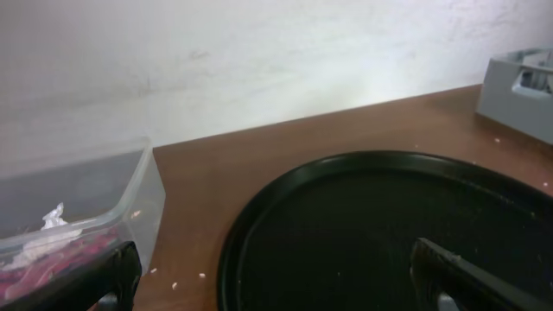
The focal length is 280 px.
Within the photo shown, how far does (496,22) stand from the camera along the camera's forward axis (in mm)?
605

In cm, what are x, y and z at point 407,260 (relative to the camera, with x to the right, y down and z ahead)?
(13.1, 10.5, 28.1)

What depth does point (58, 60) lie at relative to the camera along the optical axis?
0.507m

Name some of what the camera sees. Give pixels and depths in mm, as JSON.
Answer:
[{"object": "tub", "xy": [104, 199], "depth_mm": 433}]

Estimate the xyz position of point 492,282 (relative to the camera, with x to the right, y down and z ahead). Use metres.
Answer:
(0.050, 0.029, 0.064)

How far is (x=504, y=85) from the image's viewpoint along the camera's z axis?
483 mm

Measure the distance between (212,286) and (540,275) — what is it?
1.006 ft

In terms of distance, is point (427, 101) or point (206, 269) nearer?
point (206, 269)

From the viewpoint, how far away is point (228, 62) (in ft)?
1.825

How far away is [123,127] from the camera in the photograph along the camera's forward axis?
1.912 ft

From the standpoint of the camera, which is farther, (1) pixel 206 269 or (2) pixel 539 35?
(2) pixel 539 35

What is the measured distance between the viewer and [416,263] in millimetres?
91

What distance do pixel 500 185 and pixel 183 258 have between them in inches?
15.45

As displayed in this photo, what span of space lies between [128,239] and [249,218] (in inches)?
5.24

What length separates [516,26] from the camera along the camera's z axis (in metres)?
0.616

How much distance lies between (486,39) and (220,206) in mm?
675

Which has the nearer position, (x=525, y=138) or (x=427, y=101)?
(x=525, y=138)

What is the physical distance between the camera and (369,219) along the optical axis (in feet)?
1.101
